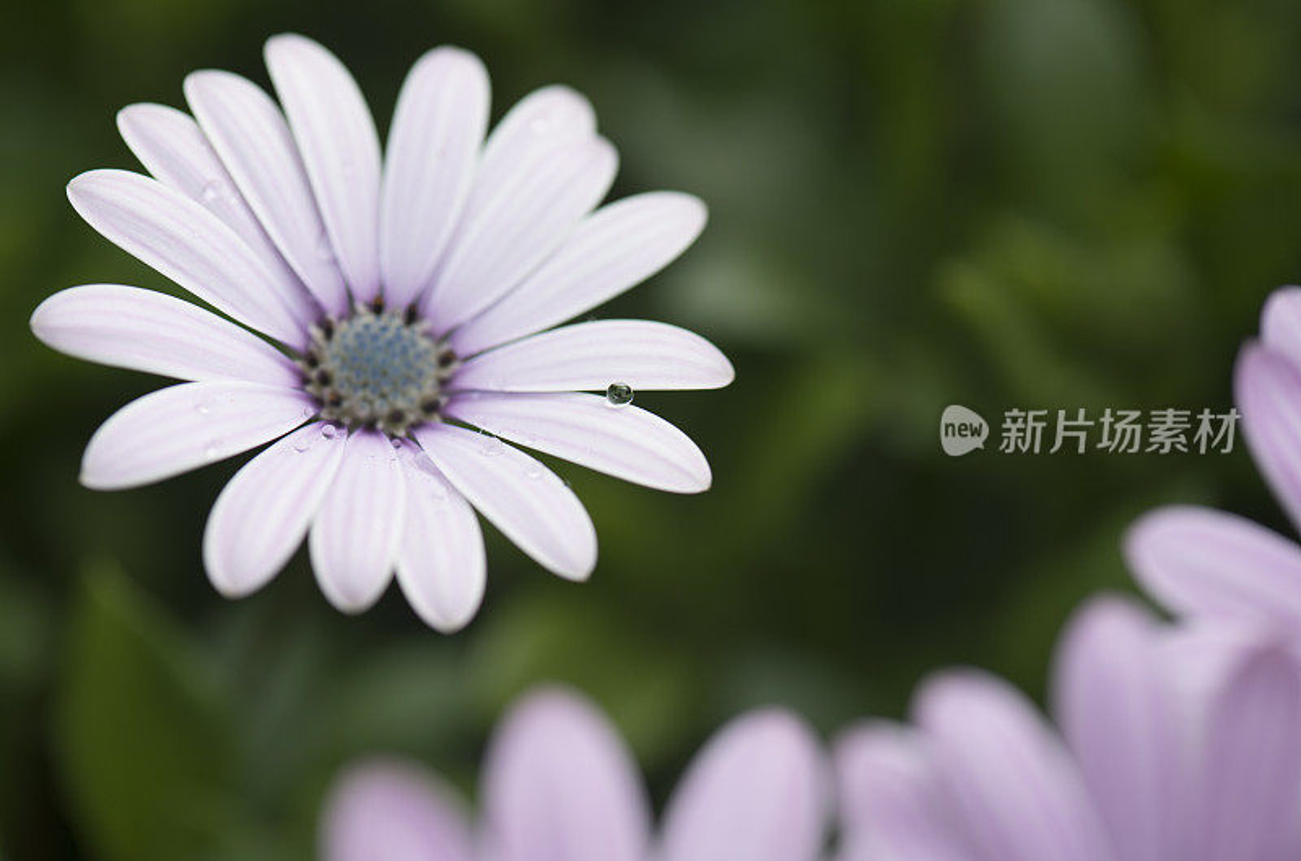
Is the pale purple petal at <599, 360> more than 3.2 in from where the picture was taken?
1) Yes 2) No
1)

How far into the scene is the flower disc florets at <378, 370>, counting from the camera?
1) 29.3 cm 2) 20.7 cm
2)

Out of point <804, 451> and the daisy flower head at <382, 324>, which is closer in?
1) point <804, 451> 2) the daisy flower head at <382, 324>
2)

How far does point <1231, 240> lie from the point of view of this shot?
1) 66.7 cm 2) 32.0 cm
2)

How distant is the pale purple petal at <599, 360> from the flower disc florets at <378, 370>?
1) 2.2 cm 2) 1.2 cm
1)

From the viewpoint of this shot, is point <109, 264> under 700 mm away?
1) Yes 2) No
1)

